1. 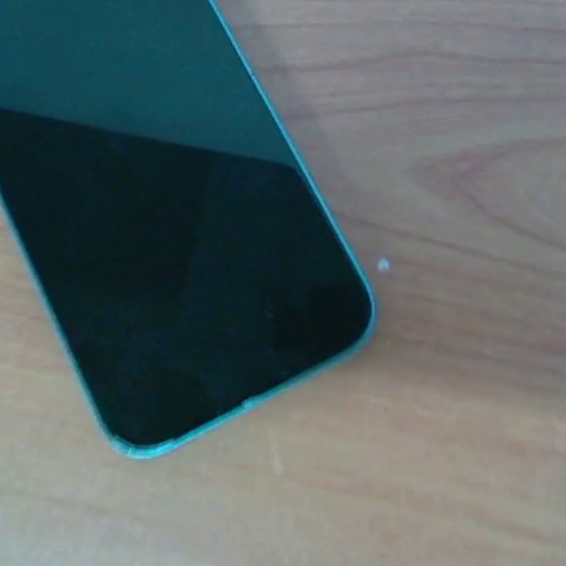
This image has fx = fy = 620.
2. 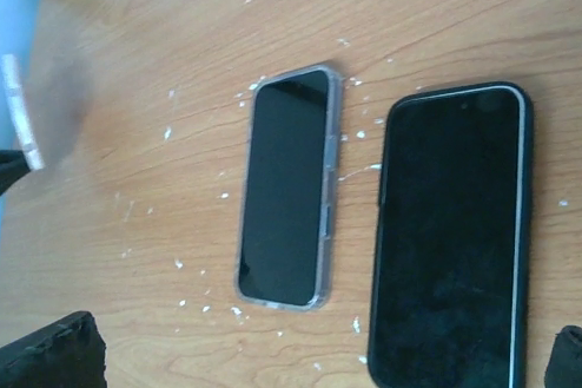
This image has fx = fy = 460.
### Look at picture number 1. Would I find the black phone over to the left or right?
left

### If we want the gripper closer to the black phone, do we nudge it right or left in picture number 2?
right

